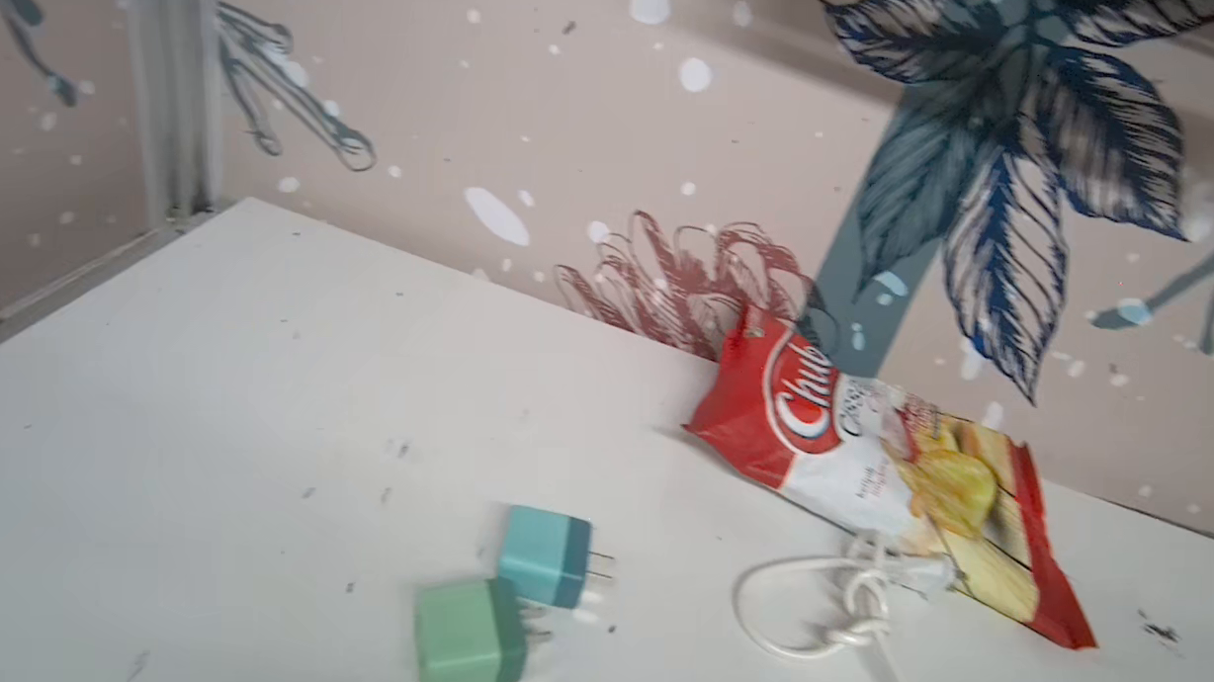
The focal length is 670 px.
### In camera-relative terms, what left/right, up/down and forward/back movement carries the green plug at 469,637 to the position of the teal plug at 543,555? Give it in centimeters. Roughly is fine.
3 cm right; 2 cm up; 5 cm forward

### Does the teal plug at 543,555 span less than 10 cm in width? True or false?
true

